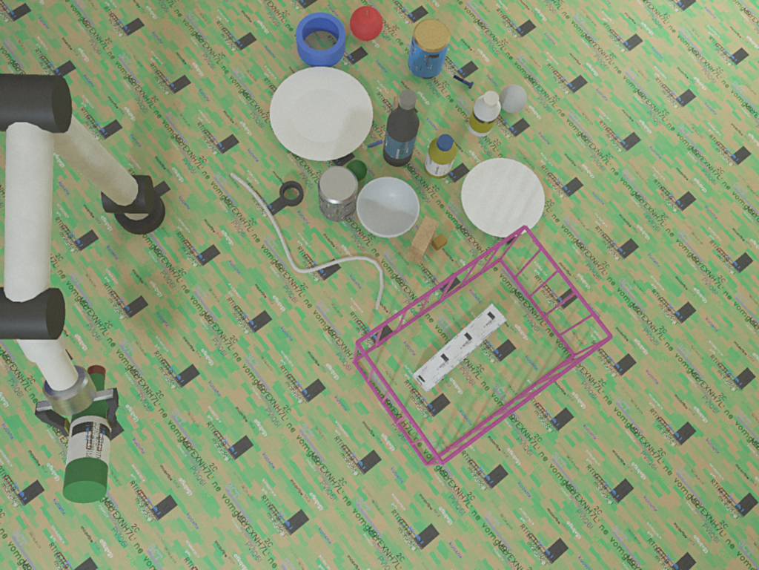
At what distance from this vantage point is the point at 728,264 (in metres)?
1.493

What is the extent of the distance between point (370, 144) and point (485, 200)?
25.7 cm

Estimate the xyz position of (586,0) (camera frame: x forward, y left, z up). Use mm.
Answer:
(1627, -453, 621)

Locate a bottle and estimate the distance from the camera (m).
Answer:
(401, 130), 1.358 m

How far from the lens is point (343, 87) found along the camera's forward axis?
5.018 ft

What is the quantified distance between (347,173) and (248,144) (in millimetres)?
249

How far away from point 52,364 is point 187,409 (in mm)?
367

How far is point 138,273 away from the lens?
1.419 metres

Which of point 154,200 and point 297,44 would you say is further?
point 297,44

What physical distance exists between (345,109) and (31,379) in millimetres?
794

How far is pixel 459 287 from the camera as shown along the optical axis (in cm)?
143.6

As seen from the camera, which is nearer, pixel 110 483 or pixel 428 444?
pixel 428 444

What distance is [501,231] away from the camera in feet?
4.809

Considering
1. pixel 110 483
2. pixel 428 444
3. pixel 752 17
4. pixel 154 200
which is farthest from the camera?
pixel 752 17

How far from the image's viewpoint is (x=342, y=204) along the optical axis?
1.371 metres

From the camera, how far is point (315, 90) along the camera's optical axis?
1.531 metres

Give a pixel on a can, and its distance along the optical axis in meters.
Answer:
(428, 48), 1.450 meters

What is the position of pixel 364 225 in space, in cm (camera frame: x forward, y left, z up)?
(141.9, 2.9, 11.4)

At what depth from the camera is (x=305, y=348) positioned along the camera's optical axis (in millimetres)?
1401
